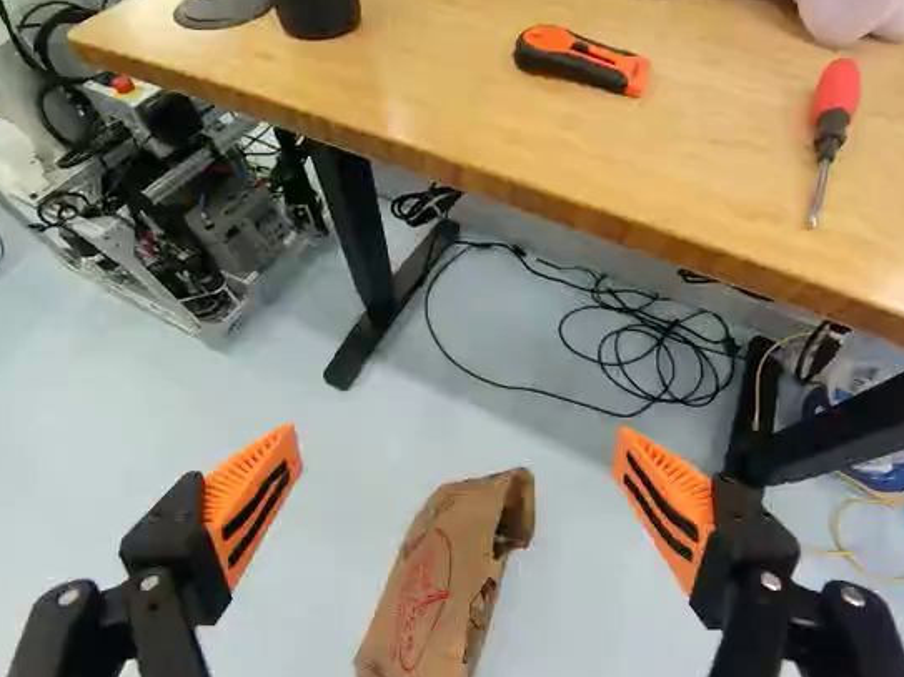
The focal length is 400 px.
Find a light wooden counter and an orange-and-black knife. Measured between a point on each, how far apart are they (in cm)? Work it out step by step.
Light wooden counter: pixel (407, 74), depth ~ 30.0 cm
Orange-and-black knife: pixel (585, 64), depth ~ 28.8 cm
Gap in the image plane ~ 13.2 cm
Depth gap = 30.0 - 28.8 = 1.2 cm
Distance = sqrt(gap in the image plane**2 + depth gap**2) = sqrt(13.2**2 + 1.2**2) = 13.3 cm
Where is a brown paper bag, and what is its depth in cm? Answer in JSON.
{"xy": [433, 611], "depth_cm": 52.2}
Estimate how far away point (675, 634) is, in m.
0.711
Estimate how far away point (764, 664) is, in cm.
8.5
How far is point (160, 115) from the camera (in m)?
0.634
